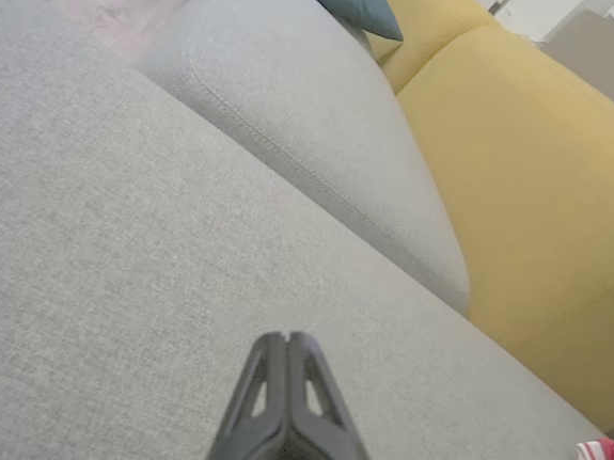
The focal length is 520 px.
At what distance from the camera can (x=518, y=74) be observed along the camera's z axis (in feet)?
4.022

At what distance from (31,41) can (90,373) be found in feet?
0.789

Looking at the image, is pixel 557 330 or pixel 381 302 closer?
pixel 381 302

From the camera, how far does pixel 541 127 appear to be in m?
1.022

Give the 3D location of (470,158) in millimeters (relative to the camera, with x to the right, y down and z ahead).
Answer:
(340, -146, 1135)

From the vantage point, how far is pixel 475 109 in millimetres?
1260

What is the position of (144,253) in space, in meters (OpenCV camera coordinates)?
(-0.079, 0.011, 0.251)

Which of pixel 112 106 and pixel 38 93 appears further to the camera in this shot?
pixel 112 106

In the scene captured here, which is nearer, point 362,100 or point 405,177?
point 405,177

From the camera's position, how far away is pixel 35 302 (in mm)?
192

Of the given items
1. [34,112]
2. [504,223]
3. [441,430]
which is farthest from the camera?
[504,223]

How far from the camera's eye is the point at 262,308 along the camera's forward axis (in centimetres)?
28.4

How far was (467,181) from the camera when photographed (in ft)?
3.573

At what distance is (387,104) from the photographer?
1230 millimetres

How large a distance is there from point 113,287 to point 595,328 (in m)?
0.706

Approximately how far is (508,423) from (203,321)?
0.942 feet

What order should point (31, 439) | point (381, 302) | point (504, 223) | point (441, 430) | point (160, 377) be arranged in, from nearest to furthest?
point (31, 439), point (160, 377), point (441, 430), point (381, 302), point (504, 223)

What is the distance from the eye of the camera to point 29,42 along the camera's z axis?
32.7 centimetres

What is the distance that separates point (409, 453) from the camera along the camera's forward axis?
286 millimetres

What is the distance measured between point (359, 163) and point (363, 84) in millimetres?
432

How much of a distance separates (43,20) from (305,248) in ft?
0.785

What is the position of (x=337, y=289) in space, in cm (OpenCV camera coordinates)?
(2.2, 4.2, 36.4)

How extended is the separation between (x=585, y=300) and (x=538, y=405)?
28.3 centimetres
